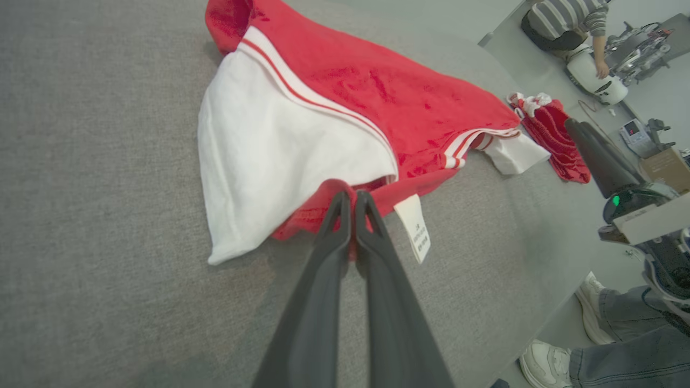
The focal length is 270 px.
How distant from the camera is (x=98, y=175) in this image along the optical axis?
13.6 cm

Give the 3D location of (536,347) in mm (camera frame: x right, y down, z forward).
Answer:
(466, 393, 621)

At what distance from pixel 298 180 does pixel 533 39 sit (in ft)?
9.864

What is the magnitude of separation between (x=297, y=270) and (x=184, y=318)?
6.3cm

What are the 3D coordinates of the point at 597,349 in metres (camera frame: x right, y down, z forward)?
(0.598, 0.386, 0.587)

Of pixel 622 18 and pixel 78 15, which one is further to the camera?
pixel 622 18

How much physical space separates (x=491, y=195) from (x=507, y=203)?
0.090ft

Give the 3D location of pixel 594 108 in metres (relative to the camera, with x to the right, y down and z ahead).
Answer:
(2.145, -0.678, 2.179)

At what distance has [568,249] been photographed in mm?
329

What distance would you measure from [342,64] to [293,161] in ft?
0.372

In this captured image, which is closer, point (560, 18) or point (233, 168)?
point (233, 168)

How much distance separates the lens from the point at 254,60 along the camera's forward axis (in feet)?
0.620

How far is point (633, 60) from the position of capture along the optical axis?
2198 millimetres

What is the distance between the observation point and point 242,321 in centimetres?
13.9

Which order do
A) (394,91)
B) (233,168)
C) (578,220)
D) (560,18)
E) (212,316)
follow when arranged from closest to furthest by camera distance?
(212,316) → (233,168) → (394,91) → (578,220) → (560,18)

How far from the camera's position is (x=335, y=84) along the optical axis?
22.4 cm

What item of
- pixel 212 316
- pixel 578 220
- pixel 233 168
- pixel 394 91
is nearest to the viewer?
pixel 212 316

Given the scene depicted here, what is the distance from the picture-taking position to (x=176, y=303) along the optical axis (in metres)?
0.129

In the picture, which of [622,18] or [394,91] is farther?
[622,18]

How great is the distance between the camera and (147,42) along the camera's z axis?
0.184 m

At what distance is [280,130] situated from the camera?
174mm

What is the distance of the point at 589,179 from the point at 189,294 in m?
0.594

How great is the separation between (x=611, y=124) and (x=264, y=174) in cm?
313.8
